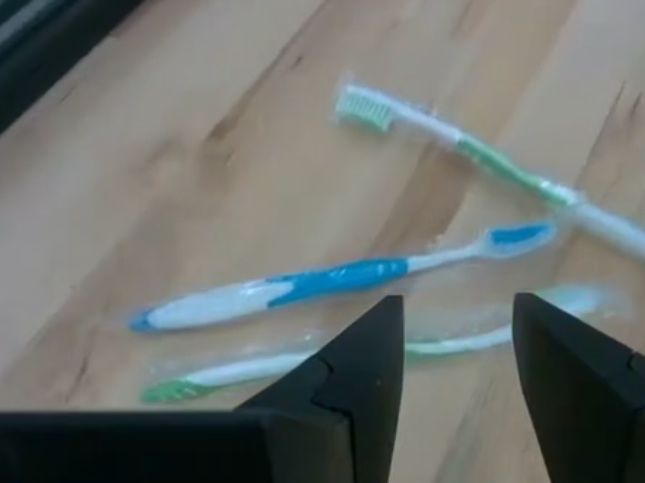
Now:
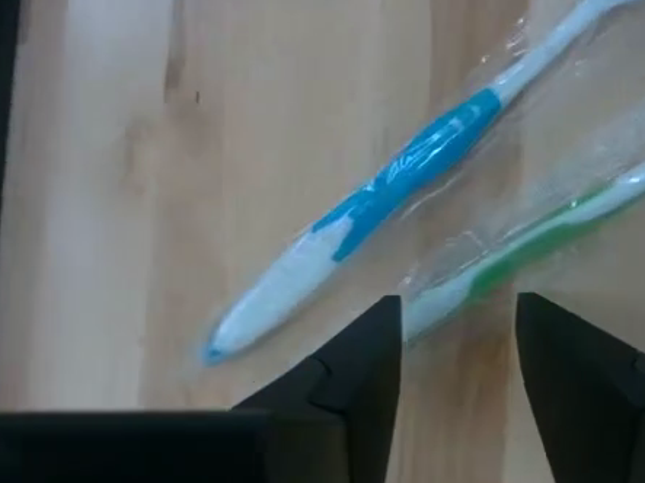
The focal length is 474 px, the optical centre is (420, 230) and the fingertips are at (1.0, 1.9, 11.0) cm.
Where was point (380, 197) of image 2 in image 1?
[316, 283]
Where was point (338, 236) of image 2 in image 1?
[277, 292]
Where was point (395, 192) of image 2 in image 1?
[325, 285]
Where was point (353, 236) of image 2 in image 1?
[285, 297]
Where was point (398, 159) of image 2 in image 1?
[337, 268]
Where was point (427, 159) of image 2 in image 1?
[354, 278]
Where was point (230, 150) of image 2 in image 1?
[231, 201]
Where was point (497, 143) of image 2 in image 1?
[394, 289]
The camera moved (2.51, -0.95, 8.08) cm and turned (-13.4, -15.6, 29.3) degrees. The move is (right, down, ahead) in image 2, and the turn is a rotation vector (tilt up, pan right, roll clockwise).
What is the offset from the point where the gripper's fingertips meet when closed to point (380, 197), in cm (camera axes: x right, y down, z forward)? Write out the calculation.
In image 1: (316, 283)
Lens distortion: small
Corrected for the turn = (316, 283) rotated by (13.4, 15.6, -29.3) degrees = (453, 187)
Disparity in x = 453 - 380 = 73 px
Pixels from centre = 453 - 420 = 33 px
Depth = (focal length · move right - pixels from centre · move ahead) / disparity = (474 · 2.51 - 33 · 8.08) / 73 = (1189.74 - 266.64) / 73 = 923.1 / 73 = 12.6 cm
Right of the camera = (x - centre x) · depth / focal length = (380 - 420) · 12.6 / 474 = -1.1 cm
Down from the camera = (y - centre y) · depth / focal length = (197 - 230) · 12.6 / 474 = -0.9 cm
From the fingertips = (right, down, depth) - fingertips = (-1.1, -0.9, 12.6) - (1.0, 1.9, 11.0) = (-2.1, -2.8, 1.6) cm
Is that point where the fingertips would close? no
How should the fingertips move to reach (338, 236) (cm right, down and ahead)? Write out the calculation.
In image 1: (277, 292)
Lens distortion: small
Corrected for the turn = (277, 292) rotated by (13.4, 15.6, -29.3) degrees = (425, 212)
Disparity in x = 425 - 338 = 87 px
Pixels from centre = 425 - 420 = 5 px
Depth = (focal length · move right - pixels from centre · move ahead) / disparity = (474 · 2.51 - 5 · 8.08) / 87 = (1189.74 - 40.4) / 87 = 1149.34 / 87 = 13.2 cm
Right of the camera = (x - centre x) · depth / focal length = (338 - 420) · 13.2 / 474 = -2.3 cm
Down from the camera = (y - centre y) · depth / focal length = (236 - 230) · 13.2 / 474 = 0.2 cm
From the fingertips = (right, down, depth) - fingertips = (-2.3, 0.2, 13.2) - (1.0, 1.9, 11.0) = (-3.3, -1.7, 2.2) cm
Is that point where the fingertips would close? no
